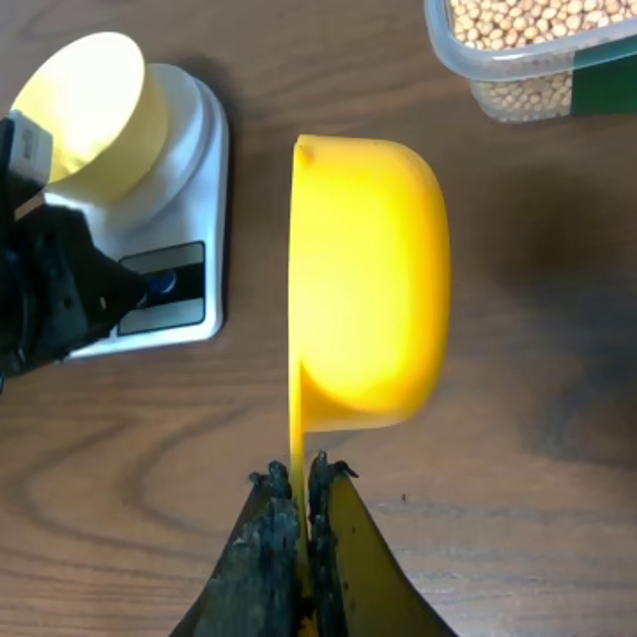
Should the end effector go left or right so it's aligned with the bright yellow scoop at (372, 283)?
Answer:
Right
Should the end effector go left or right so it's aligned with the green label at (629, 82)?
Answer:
Right
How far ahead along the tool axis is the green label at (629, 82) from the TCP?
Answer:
Approximately 23 cm
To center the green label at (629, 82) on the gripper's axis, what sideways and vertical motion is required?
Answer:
17 cm right, 6 cm up
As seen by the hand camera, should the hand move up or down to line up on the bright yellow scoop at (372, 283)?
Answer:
Up
